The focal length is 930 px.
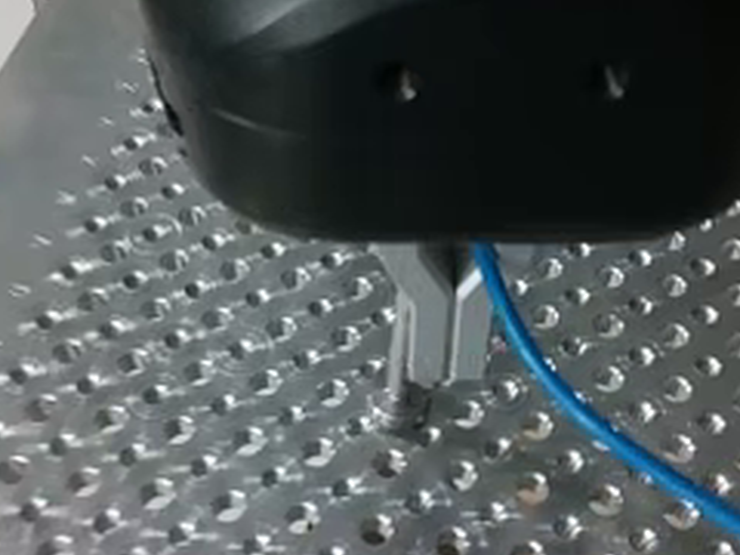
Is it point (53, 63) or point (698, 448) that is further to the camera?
point (53, 63)

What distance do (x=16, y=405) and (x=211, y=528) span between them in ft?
0.229

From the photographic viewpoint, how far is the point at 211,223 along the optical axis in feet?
1.032

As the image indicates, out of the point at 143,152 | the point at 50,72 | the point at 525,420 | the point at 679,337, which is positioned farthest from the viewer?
the point at 50,72

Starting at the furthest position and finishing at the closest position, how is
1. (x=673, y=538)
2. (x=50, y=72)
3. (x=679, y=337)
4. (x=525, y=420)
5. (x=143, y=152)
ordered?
(x=50, y=72) → (x=143, y=152) → (x=679, y=337) → (x=525, y=420) → (x=673, y=538)

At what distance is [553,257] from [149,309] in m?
0.132

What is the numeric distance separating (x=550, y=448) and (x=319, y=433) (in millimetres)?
66

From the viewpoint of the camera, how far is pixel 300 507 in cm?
24.9

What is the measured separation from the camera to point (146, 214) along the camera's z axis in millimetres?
317

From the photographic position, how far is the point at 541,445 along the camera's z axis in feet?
0.865

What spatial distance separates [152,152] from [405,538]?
0.169 metres

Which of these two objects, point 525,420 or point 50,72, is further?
point 50,72

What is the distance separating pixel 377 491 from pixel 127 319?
0.315 feet

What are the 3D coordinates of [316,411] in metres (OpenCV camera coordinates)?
(-0.016, 0.039, 0.269)

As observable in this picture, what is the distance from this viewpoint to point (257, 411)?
0.880 ft

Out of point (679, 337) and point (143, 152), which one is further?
point (143, 152)

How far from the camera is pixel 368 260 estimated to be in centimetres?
30.6

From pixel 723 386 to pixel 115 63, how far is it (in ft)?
0.821

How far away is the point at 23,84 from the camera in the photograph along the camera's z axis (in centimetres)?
35.7

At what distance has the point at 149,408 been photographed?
269 millimetres

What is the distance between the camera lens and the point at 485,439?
0.869 ft

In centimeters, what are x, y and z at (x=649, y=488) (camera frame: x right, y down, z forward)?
(7.7, 5.8, 25.6)

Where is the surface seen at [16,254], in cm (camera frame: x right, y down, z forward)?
(-11.4, -0.7, 30.4)
